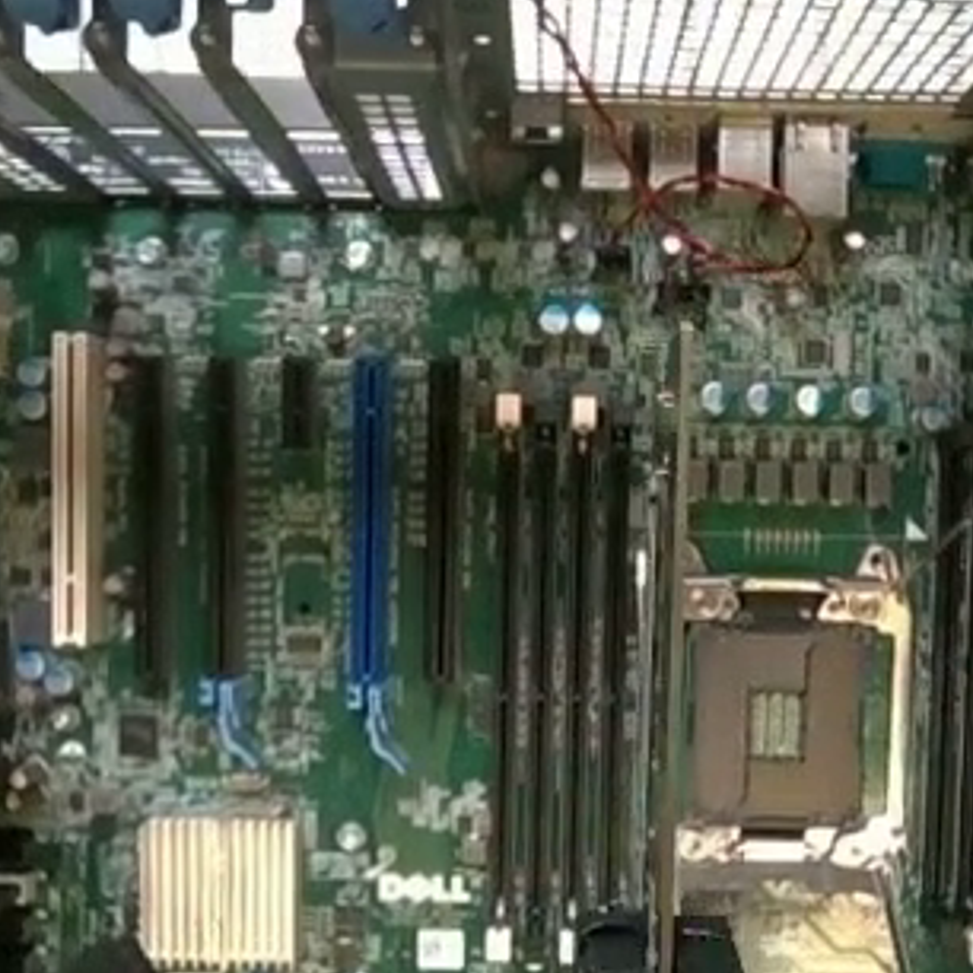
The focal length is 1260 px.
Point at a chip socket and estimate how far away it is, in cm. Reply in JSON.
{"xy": [777, 688], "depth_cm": 35.6}
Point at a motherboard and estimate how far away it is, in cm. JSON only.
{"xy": [472, 583], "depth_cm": 35.6}
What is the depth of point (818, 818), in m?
0.358
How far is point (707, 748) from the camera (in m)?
0.357
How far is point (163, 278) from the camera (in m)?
0.351
